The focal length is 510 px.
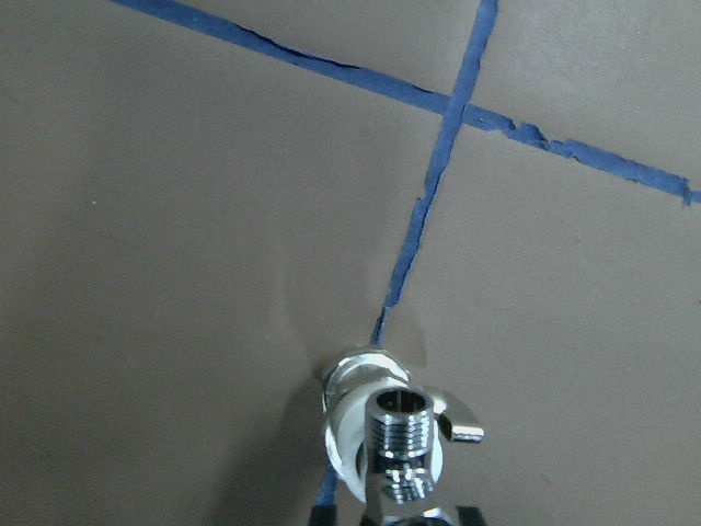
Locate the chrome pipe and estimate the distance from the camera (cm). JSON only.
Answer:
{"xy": [399, 431], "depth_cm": 15.0}

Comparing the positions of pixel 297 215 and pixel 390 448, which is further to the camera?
pixel 297 215

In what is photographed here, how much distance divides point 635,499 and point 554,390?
7.5 centimetres

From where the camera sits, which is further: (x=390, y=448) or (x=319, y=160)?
(x=319, y=160)

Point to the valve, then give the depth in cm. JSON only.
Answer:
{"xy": [347, 431], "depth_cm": 18.3}

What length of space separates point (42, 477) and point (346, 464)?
17.7cm

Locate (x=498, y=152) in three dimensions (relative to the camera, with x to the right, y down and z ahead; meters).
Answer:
(0.074, -0.055, 0.256)

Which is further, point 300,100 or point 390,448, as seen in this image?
point 300,100

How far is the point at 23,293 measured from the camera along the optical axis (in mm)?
249

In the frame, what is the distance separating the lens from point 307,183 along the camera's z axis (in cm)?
25.3

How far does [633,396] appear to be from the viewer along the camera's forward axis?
0.872 feet

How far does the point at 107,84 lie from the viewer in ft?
0.809

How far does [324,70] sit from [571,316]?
0.581 ft

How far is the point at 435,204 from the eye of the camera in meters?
0.256

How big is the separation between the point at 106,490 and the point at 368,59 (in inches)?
9.96

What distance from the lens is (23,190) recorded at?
9.72 inches

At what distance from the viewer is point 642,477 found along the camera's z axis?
0.879ft

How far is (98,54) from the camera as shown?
0.246 metres

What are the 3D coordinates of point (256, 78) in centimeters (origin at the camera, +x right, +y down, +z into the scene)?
(-4.7, -9.0, 24.9)
